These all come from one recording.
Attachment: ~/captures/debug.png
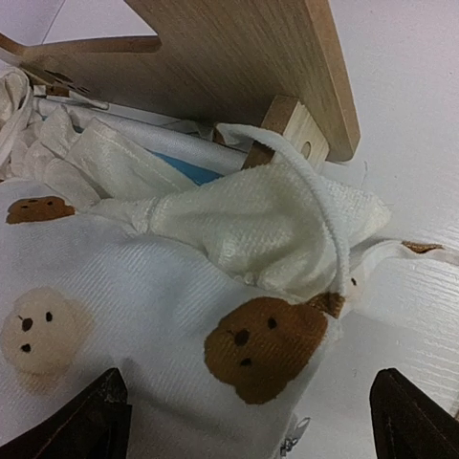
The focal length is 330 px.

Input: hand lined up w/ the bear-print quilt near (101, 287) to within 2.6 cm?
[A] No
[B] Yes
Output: A
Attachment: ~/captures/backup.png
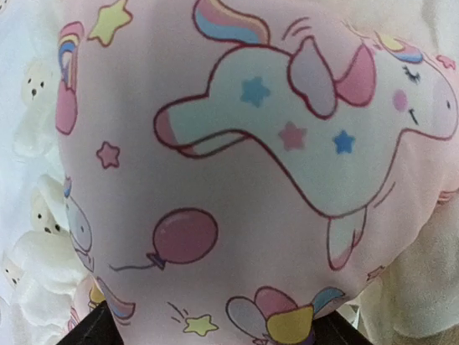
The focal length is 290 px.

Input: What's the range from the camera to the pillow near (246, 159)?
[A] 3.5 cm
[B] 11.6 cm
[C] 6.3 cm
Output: C
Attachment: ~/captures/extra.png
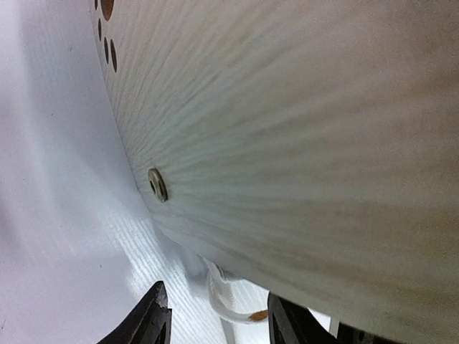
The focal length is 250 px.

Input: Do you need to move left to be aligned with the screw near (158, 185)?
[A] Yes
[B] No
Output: A
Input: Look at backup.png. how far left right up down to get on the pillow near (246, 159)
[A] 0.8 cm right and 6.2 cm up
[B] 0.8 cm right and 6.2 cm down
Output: A
